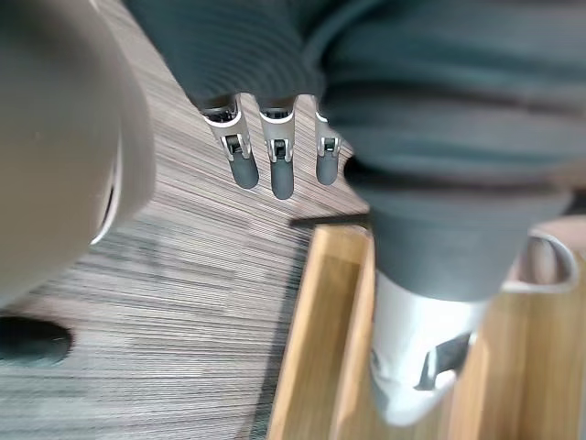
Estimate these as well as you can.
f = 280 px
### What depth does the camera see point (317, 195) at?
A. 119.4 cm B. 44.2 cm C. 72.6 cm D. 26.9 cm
C. 72.6 cm

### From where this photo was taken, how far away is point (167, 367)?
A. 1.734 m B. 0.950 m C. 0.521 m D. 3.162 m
C. 0.521 m

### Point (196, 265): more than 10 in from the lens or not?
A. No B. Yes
B. Yes

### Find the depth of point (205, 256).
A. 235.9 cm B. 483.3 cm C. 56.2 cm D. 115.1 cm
C. 56.2 cm

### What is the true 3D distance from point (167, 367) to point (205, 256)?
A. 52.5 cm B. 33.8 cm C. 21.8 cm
C. 21.8 cm

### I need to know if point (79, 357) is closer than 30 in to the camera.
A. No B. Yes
B. Yes

